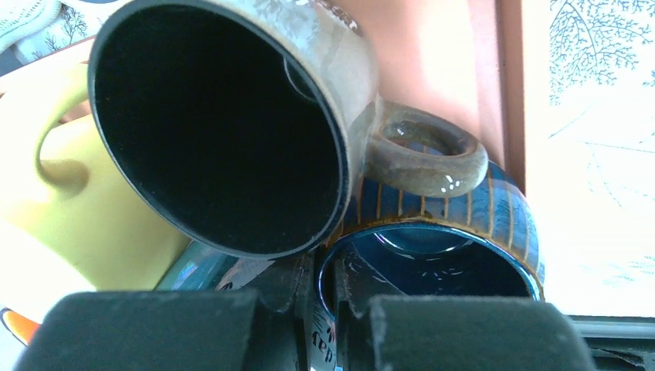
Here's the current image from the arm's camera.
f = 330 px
In this image, which is closer: the spot at pixel (x=605, y=151) or the spot at pixel (x=244, y=103)? spot at pixel (x=244, y=103)
How far off is the spot at pixel (x=463, y=92) from whoever took this picture (millimetres)? Just the number. 140
Which object has the greater depth, the spot at pixel (x=406, y=100) or the spot at pixel (x=433, y=184)? spot at pixel (x=406, y=100)
dist the spot at pixel (x=463, y=92) to the spot at pixel (x=244, y=103) (millimetres)? Just the number. 91
What distance separates the spot at pixel (x=442, y=343) from the camera (millimetres)? Just the number. 31
Quick check: how far is the spot at pixel (x=442, y=343) from the spot at pixel (x=34, y=48) (millimetres)? Just the number. 288
Estimate how far from the lens the spot at pixel (x=34, y=48) is. Use millimetres. Just the number. 211
